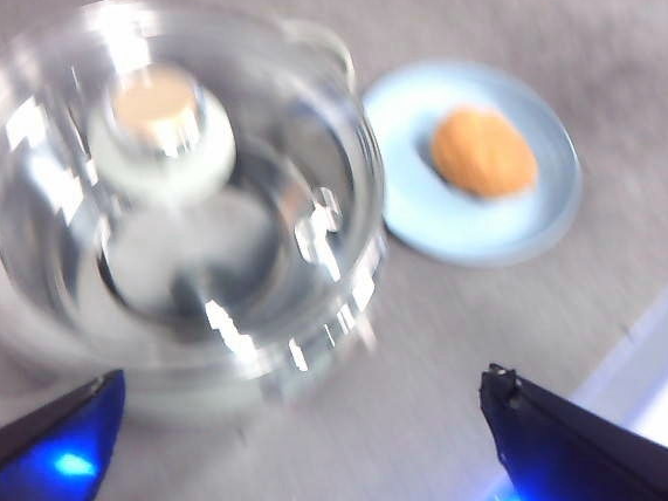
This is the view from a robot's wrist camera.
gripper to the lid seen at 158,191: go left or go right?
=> Left, judging by the image.
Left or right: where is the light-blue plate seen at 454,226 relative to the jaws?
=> From what I can see, right.
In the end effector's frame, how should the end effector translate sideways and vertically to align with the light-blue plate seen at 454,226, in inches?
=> It's 5.0 in to the right and 1.8 in down in the gripper's frame.
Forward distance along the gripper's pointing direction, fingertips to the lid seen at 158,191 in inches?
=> I'd say 5.8 in.
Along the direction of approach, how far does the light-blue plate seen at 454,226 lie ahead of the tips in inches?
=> About 12.8 in, forward only.
